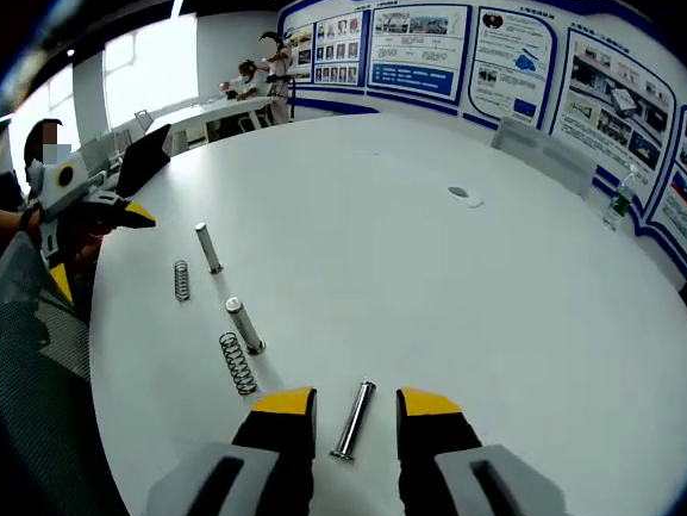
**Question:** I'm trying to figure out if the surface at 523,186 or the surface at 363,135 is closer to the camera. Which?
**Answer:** The surface at 523,186

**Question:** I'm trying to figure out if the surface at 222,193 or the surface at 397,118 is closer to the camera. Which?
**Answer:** The surface at 222,193

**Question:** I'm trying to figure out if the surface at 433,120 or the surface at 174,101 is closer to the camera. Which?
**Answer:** The surface at 433,120

